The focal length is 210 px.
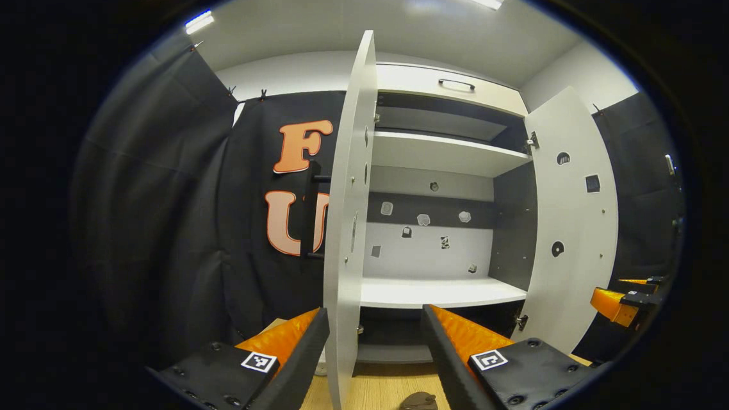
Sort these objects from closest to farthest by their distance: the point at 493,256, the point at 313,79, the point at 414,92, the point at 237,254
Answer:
the point at 414,92, the point at 493,256, the point at 237,254, the point at 313,79

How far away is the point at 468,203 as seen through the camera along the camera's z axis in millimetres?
744

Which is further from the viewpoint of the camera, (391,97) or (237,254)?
(237,254)

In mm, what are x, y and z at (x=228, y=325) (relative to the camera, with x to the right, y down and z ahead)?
(-699, 663, 679)

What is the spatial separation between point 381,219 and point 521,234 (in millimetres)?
504

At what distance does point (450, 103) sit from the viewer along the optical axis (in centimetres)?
52.1

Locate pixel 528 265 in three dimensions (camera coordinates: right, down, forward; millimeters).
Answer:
(476, 191, 428)

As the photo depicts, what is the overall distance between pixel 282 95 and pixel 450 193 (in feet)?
3.57

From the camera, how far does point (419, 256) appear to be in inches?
28.73

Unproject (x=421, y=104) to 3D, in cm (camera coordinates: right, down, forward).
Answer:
(17.6, -36.8, 56.2)

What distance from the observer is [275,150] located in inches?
35.43

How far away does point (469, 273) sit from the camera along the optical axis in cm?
70.8

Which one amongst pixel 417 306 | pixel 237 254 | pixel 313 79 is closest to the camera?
pixel 417 306

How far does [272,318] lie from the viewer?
2.689 ft

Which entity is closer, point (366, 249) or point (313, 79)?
point (366, 249)

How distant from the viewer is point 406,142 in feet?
1.78

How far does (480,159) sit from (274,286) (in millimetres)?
1036

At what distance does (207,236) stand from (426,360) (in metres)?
0.98

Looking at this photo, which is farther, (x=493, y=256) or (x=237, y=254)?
(x=237, y=254)

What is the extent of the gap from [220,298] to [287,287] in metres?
0.36

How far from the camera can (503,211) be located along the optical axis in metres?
0.65

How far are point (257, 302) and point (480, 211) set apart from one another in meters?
1.16

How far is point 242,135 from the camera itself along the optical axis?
0.91 m
